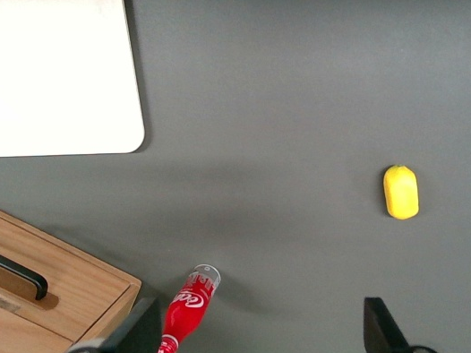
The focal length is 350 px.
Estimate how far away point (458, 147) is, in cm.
50.6
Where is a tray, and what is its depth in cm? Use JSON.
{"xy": [61, 61], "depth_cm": 52.2}
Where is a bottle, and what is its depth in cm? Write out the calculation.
Position in the image: (188, 313)
Endpoints: (168, 305), (200, 321)
Size in the image = √((200 - 168)² + (321 - 305)²) = 36 px
Physical size ≈ 5.2 cm
Distance from the camera = focal length × physical size / size in the image = 350 × 5.2 / 36 = 50.6 cm
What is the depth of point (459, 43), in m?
0.466
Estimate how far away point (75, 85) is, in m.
0.531
